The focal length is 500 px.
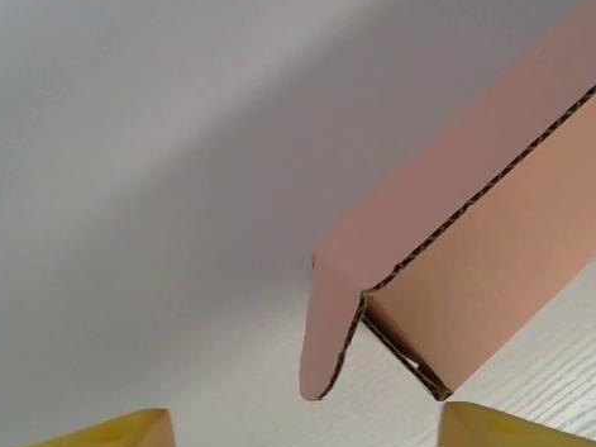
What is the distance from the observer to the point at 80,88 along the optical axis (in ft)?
0.787

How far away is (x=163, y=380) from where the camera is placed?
0.219 meters

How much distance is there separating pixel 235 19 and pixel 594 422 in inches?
9.58

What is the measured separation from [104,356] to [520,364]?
0.610 ft

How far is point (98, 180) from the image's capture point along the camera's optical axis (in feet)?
0.765

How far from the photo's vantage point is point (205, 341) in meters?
0.221

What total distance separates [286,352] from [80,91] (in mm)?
158

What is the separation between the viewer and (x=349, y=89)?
23.5 cm

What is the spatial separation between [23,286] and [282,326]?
0.123m

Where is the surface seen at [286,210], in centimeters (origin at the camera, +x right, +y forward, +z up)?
(-0.5, 22.8, 0.6)

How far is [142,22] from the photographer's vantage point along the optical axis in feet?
0.798

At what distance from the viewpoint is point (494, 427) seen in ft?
0.256

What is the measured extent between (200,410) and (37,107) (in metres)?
0.164

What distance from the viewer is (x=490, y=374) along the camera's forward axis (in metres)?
0.214

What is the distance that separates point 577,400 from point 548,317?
0.038 m

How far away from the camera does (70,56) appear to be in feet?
0.795

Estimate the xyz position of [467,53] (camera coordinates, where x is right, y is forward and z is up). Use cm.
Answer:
(7.9, 23.5, 7.8)

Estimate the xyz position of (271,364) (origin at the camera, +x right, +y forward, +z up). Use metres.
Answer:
(-0.012, 0.218, -0.063)
